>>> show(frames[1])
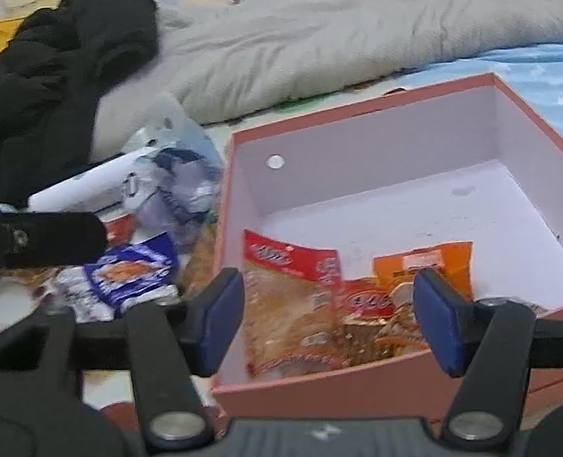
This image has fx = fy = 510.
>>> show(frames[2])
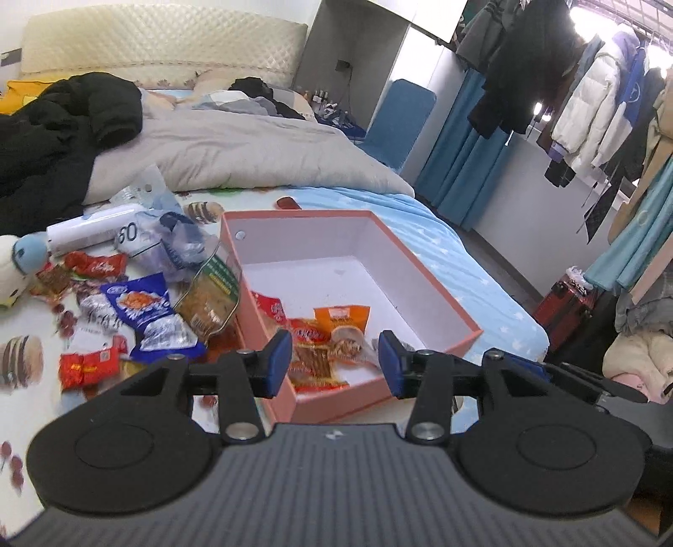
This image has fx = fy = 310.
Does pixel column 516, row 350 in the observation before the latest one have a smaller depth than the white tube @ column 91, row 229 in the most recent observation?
yes
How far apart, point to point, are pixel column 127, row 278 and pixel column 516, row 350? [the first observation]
50.2 cm
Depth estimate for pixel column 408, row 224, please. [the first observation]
53.6 cm
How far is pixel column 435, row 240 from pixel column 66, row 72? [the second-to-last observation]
73.1 cm
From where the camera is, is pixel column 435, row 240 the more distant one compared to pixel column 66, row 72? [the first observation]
no
